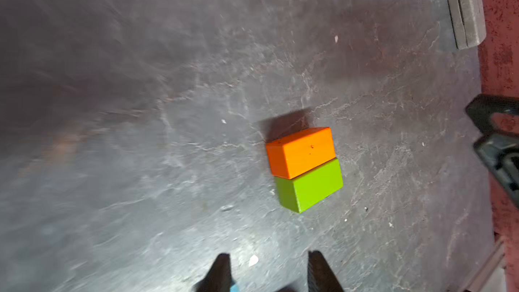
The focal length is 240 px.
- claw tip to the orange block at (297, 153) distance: 0.124 metres
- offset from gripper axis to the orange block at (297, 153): right: 0.024 metres, then down: 0.028 metres
